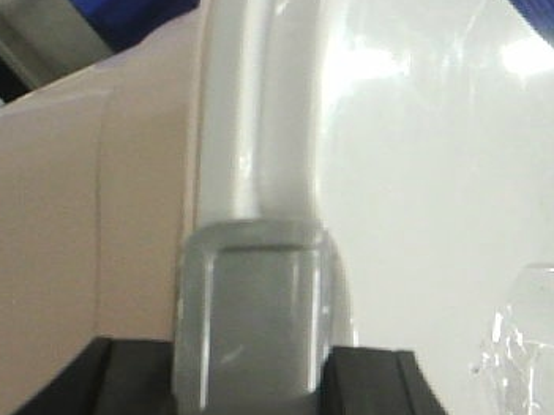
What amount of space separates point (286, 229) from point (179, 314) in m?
0.020

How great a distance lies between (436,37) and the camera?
0.560ft

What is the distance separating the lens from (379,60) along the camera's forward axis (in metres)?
0.144

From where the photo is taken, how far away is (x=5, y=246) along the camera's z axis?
168 mm

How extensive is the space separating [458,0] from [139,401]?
0.412 ft

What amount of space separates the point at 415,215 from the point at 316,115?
0.052 m

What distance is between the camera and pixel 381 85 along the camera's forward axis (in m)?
0.145

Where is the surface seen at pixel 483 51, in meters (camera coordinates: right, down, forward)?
(0.050, -0.038, 0.194)

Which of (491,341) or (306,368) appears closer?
(306,368)

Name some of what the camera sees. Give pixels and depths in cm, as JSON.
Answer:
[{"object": "translucent lid", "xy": [460, 174], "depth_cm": 18.1}, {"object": "white bin", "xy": [63, 237], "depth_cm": 15.6}]

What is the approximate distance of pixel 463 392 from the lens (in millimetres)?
180

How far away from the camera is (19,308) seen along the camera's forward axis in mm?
162

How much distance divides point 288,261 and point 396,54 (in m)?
0.061

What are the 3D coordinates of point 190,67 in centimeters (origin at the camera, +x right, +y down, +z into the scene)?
(-1.6, -2.5, 14.1)

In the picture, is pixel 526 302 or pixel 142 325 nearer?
pixel 142 325

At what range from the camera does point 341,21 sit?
0.128m

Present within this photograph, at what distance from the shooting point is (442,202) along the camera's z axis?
0.569 feet

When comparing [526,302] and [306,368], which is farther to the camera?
[526,302]
